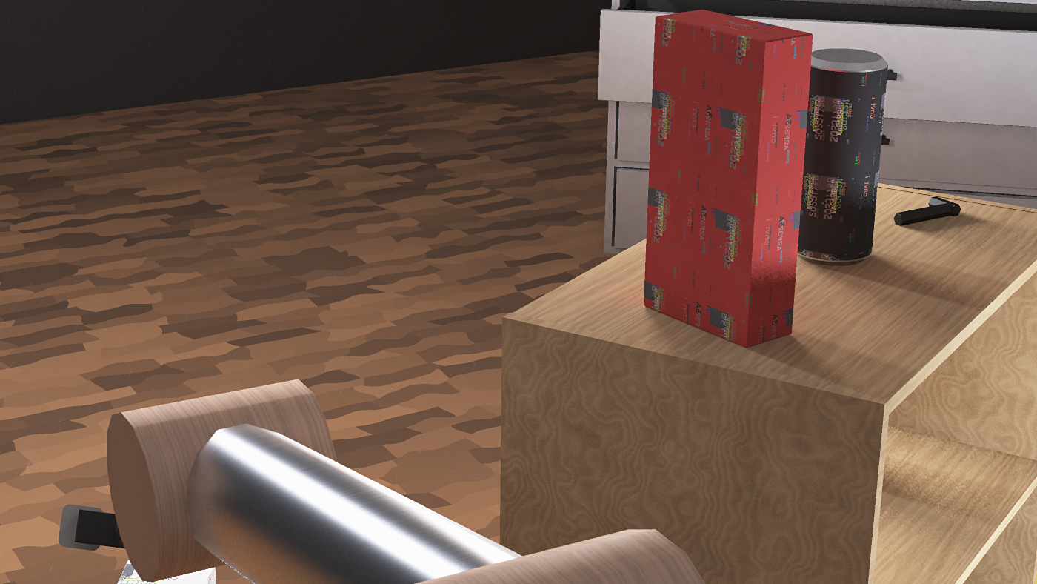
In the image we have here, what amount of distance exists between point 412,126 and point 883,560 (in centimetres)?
273.3

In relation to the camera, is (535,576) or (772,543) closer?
(535,576)

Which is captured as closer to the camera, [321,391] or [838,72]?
[838,72]

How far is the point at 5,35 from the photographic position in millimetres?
3707

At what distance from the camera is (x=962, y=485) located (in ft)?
4.141

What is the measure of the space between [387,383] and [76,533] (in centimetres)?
126.3

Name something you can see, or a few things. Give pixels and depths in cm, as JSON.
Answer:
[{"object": "hex key", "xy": [928, 213], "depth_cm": 122.8}, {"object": "box", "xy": [726, 173], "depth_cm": 97.7}]

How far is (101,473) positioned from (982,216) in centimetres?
127.1

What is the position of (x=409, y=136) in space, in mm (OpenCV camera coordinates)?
(-231, -331, 3707)

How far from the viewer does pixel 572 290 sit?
108.3cm

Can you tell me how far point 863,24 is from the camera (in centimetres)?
253.8

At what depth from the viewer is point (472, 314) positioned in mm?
2693

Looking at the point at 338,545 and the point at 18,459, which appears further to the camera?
the point at 18,459

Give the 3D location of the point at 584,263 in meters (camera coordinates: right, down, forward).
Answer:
(0.112, -0.048, 2.933)

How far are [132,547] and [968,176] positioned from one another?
2.017 metres

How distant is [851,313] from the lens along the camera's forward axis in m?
1.051

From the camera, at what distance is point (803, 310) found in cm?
105.5

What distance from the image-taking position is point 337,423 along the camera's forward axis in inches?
90.52
